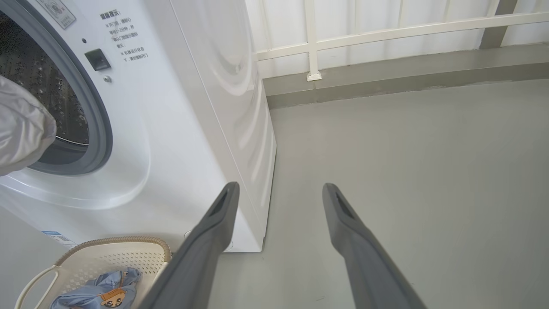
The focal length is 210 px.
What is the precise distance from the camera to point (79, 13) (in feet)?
0.663

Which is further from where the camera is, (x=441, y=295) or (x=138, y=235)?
(x=138, y=235)

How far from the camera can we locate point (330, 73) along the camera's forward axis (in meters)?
1.067

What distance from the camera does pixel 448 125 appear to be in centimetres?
69.2

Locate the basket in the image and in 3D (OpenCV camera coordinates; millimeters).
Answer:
(111, 242), at (-348, 187, 438)

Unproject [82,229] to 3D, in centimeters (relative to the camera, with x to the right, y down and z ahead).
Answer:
(-44.6, 17.5, 47.2)

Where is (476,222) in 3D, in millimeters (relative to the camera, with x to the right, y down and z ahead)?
(432, 146, 438)

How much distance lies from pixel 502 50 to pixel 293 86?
0.956 meters

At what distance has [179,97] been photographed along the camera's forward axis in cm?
23.9

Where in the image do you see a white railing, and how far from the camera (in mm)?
(387,33), 888 mm

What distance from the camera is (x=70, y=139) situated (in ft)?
1.375

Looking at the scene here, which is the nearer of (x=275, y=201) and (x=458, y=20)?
(x=275, y=201)

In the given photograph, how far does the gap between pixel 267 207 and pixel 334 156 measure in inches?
11.11

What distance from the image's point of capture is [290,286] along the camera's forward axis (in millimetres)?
418

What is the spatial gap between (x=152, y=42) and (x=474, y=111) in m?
0.965

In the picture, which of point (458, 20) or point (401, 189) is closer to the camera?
point (401, 189)

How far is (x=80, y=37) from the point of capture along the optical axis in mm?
219

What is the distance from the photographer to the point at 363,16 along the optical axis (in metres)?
0.888

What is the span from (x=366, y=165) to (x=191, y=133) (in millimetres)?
530
